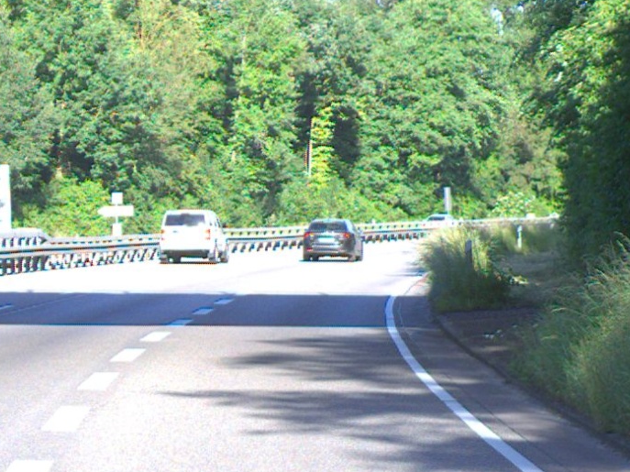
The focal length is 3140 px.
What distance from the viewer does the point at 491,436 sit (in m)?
22.6

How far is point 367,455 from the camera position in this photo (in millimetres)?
20577

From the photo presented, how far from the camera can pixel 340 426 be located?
23565mm

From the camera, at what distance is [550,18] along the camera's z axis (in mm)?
69699

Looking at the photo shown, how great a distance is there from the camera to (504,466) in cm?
1993
